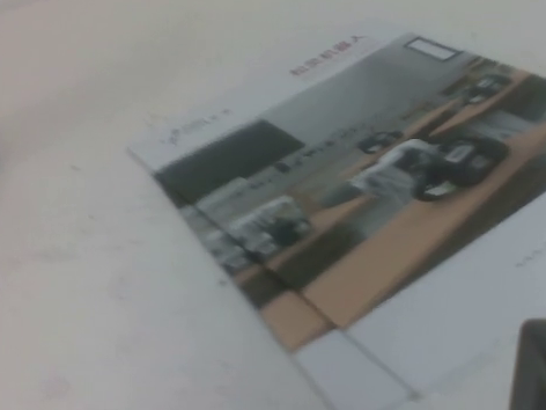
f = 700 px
Distance of the spot at pixel <316, 232> from the lens in centimeters? Roughly is fine. Digits only. 37
Could you estimate how far the spot at pixel <301, 374> is from the camera in centimeters? Roughly is fine. Digits only. 30
How far is the spot at pixel <366, 314> from me, looking through this camera in centimeters? Roughly is fine. Digits only. 32
For this image, is the camera closer to the spot at pixel <485, 134> or not, when compared with the spot at pixel <462, 360>? Nope
